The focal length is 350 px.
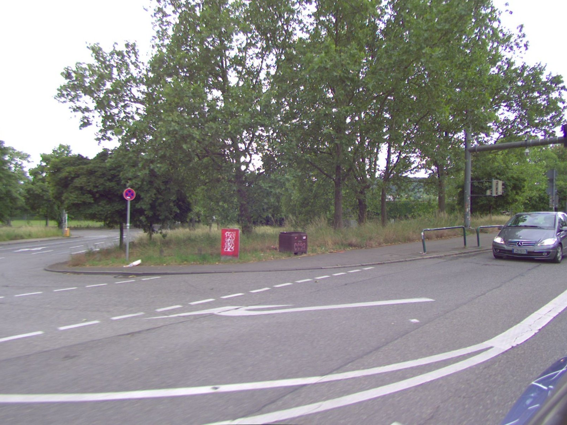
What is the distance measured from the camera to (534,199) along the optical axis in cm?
4699

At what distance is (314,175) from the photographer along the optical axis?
30111 millimetres

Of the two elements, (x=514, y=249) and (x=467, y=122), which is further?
(x=467, y=122)

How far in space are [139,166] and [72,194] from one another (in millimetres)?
3220

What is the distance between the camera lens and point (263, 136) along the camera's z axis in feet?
45.8

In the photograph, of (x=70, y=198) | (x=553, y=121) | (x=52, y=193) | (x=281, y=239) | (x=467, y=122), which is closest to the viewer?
(x=281, y=239)

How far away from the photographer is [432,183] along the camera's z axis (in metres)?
31.8

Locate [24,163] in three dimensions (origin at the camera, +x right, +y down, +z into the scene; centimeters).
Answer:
(-5199, -939, 6723)

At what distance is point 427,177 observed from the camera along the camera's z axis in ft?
100.0

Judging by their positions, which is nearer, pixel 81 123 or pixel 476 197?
pixel 81 123

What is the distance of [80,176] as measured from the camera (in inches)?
597

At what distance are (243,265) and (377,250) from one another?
5.55 metres

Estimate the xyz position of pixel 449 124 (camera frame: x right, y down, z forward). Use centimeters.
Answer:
(951, -490, 2091)

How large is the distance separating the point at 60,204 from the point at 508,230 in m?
19.3

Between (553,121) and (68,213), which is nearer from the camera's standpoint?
(68,213)

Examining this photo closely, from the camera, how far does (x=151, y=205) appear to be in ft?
55.7

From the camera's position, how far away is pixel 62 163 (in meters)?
15.8

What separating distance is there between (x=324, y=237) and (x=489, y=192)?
14090 mm

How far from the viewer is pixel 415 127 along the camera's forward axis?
2136cm

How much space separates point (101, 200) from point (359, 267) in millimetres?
11857

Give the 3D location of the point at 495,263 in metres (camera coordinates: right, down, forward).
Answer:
(6.22, 1.44, 10.79)

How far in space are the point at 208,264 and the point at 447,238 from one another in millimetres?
13310

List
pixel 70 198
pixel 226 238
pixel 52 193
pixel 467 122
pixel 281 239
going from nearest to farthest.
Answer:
1. pixel 226 238
2. pixel 281 239
3. pixel 70 198
4. pixel 52 193
5. pixel 467 122
